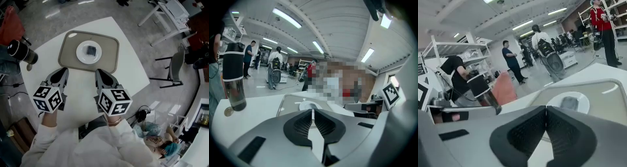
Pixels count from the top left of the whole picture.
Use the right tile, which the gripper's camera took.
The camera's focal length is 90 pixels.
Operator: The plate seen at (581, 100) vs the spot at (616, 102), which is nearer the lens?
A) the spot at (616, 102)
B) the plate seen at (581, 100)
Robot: A
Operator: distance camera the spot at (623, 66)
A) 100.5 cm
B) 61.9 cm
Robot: A
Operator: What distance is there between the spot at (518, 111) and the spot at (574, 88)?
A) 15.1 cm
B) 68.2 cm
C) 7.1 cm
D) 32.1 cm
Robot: D
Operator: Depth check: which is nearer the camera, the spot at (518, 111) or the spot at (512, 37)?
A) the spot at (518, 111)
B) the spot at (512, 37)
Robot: A
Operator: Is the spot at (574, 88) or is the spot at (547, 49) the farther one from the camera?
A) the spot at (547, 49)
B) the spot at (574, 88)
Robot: A
